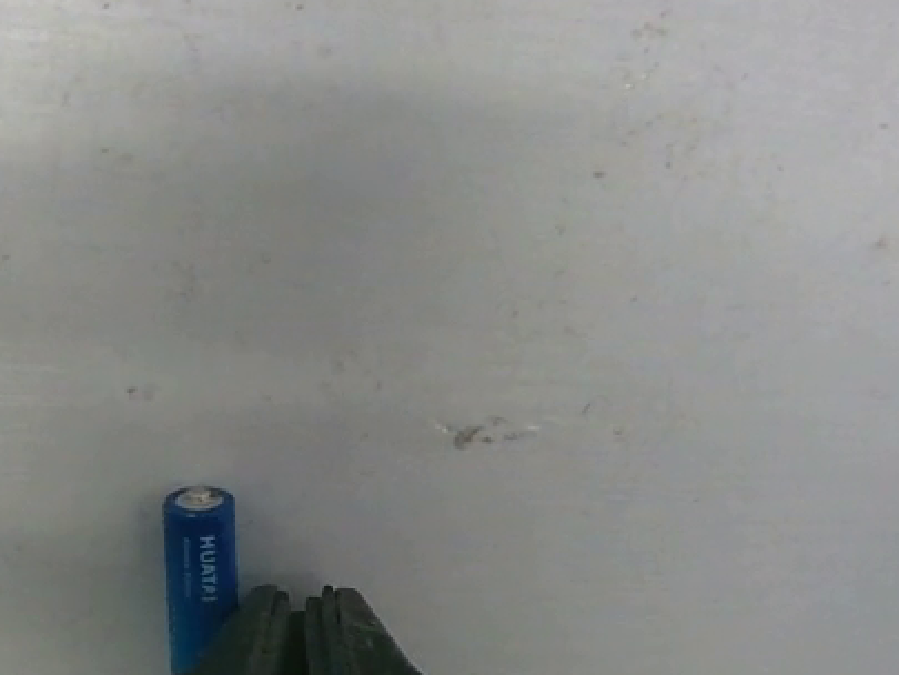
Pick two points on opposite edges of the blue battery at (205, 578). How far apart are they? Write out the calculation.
Actual size ≈ 1.0 cm
Edge pixels: (164, 581), (235, 577)
Size in the image = √((235 - 164)² + (581 - 577)²) = 71 px
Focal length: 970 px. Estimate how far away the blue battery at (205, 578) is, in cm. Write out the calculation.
Distance from the camera = focal length × actual size / size in the image = 970 × 1.0 / 71 = 13.7 cm
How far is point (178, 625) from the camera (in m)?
0.142
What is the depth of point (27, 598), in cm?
14.1
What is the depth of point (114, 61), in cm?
11.8
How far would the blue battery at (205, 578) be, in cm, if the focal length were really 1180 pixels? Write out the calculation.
Distance from the camera = focal length × actual size / size in the image = 1180 × 1.0 / 71 = 16.6 cm
